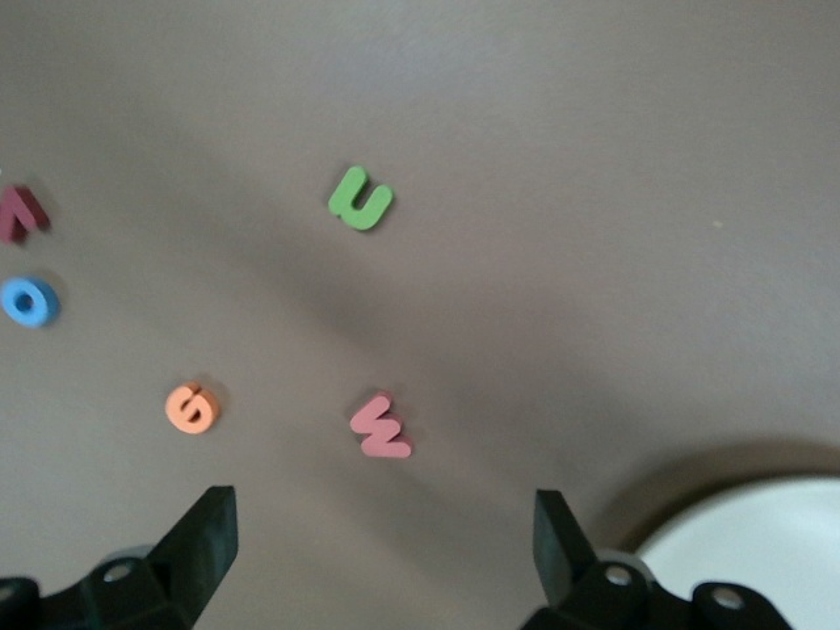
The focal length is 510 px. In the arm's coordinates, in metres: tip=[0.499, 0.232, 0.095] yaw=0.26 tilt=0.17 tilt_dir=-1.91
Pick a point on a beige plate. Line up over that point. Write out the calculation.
Beige plate: at (775, 551)
Going straight down, the gripper lands at: (418, 385)
Error right in the image: about 0.185 m
Error up in the image: about -0.084 m
Image right, in the arm's axes = (cos(yaw), sin(yaw)) = (cos(0.26), sin(0.26)) = (0.966, 0.257)
Image up, in the arm's axes = (-sin(yaw), cos(yaw)) = (-0.257, 0.966)
Move = error right * image right + error up * image up = 0.185 * (0.966, 0.257) + (-0.084) * (-0.257, 0.966) = (0.200, -0.034) m
New position = tip + move = (0.499, 0.232) + (0.200, -0.034) = (0.699, 0.198) m
Length of the move = sqrt(0.200^2 + (-0.034)^2) = 0.203 m
Lined up before the move (within 0.02 m)? 0.203 >= 0.02, so no
